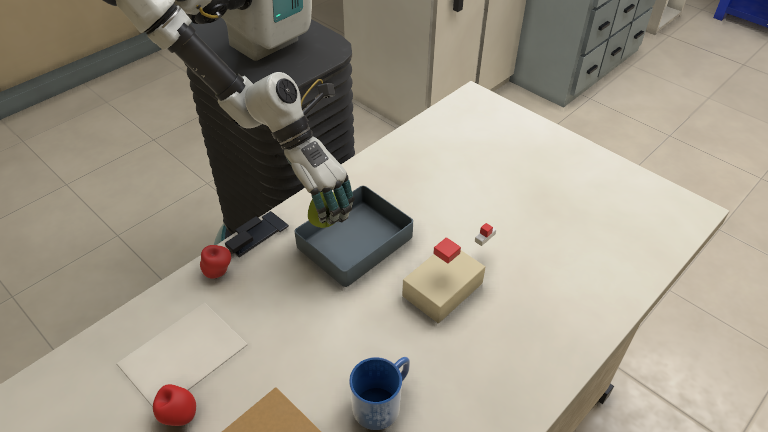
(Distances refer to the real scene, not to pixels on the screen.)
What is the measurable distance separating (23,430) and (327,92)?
0.74 metres

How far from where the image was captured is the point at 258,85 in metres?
1.05

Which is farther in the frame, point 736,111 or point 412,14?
point 736,111

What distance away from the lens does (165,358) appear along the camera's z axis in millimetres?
1090

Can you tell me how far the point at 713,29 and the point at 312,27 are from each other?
272.7 cm

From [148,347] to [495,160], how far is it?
0.83 metres

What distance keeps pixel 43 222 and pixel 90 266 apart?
0.33 metres

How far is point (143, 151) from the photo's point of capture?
2.72 m

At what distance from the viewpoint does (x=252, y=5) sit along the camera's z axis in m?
1.38

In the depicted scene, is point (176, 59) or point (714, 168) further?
point (176, 59)

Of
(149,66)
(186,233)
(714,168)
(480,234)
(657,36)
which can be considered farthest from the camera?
(657,36)

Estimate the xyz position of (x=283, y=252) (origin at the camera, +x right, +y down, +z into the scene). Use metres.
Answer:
(-0.199, 0.072, 1.262)

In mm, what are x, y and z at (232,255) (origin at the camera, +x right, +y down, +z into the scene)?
(-299, 78, 1257)

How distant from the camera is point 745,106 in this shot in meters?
2.96

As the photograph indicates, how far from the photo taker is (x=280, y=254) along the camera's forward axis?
4.130 feet

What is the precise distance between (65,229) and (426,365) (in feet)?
6.04

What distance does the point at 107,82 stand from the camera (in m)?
3.08

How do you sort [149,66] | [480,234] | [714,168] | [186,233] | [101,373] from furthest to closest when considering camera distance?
[149,66] → [714,168] → [186,233] → [480,234] → [101,373]

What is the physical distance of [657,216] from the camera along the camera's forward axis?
1335 mm

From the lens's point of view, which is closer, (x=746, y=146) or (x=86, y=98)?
(x=746, y=146)

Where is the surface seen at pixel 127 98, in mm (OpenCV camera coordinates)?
(-1205, -552, 2990)

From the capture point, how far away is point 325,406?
3.384ft

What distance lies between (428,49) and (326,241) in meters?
1.40
